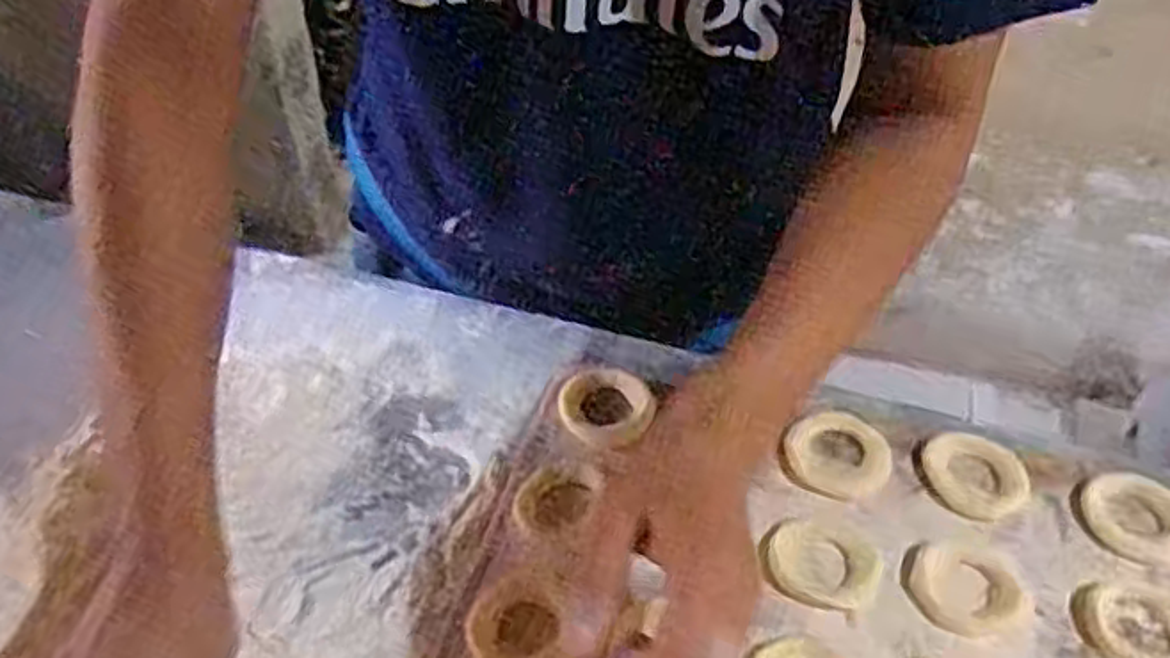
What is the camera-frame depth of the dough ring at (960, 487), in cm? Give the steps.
Opposite edges: (921, 475), (1029, 475)
Actual size across the line of sight ~ 6.8 cm
Apparent size = 1029 - 921 = 108 px
Focal length ~ 1030 px
Depth = focal length * actual size / apparent size = 1030 * 6.8 / 108 = 64.9 cm
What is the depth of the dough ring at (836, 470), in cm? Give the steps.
Opposite edges: (780, 455), (893, 455)
Actual size across the line of sight ~ 7.4 cm
Apparent size = 893 - 780 = 113 px
Depth = focal length * actual size / apparent size = 1030 * 7.4 / 113 = 67.5 cm
